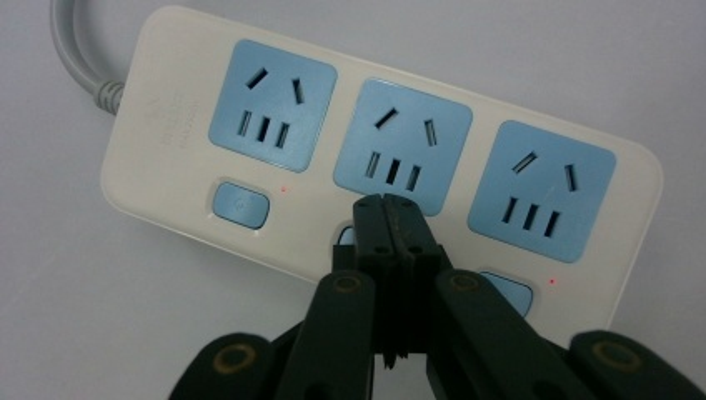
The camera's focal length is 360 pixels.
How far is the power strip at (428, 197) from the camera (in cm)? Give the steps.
Real size ≈ 16.3 cm
Endpoints: (122, 106), (633, 258)
Size in pixels = √((633 - 122)² + (258 - 106)²) = 533 px
Depth = focal length · real size / size in pixels = 360 · 16.3 / 533 = 11.0 cm
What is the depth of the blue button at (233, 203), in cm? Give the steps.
Real size ≈ 1.7 cm
Endpoints: (216, 197), (266, 214)
Size in pixels = √((266 - 216)² + (214 - 197)²) = 53 px
Depth = focal length · real size / size in pixels = 360 · 1.7 / 53 = 11.5 cm
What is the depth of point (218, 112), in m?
0.11
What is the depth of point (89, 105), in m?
0.15
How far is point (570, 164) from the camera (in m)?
0.10
